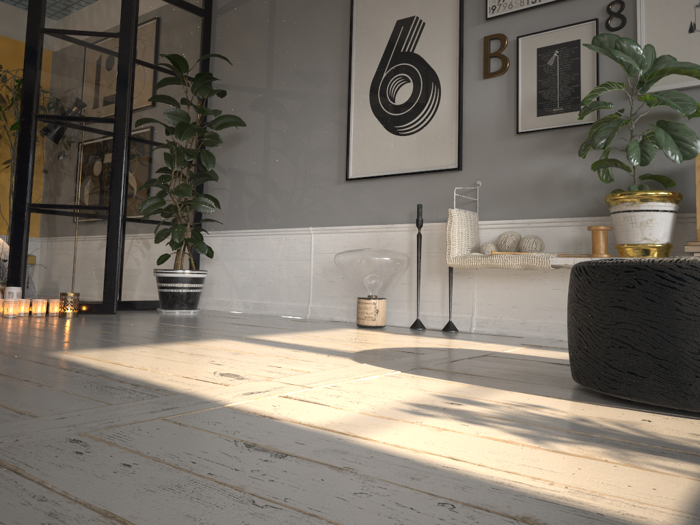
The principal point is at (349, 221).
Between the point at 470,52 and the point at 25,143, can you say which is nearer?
the point at 470,52

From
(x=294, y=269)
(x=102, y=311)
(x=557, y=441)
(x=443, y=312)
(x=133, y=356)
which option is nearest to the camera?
(x=557, y=441)

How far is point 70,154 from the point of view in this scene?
3751 millimetres

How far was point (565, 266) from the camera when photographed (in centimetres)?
298

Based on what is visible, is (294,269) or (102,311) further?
(294,269)

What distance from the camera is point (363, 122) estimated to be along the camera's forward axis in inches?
150

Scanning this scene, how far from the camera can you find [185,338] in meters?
2.59

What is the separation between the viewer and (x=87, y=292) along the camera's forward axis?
12.1ft

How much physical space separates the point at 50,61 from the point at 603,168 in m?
3.29

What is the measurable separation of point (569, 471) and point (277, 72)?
12.7 feet

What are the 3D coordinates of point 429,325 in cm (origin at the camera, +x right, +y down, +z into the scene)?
(45, 59, 340)

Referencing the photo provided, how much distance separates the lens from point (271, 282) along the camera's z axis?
166 inches

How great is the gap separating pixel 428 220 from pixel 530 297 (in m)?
0.73

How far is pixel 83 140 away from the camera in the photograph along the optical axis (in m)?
3.77

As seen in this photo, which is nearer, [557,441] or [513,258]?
[557,441]

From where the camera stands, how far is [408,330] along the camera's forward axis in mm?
3256

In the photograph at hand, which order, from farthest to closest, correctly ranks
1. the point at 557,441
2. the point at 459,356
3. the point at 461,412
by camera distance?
the point at 459,356 → the point at 461,412 → the point at 557,441

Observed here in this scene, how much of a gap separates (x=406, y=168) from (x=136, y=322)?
1.76 meters

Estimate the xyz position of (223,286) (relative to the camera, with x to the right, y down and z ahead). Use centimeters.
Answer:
(-95, 49, 454)

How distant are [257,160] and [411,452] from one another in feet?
11.9

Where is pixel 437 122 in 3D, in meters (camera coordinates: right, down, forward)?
(0.51, -0.57, 3.48)

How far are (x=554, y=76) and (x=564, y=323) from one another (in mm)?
1243

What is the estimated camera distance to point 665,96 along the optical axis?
2432 mm
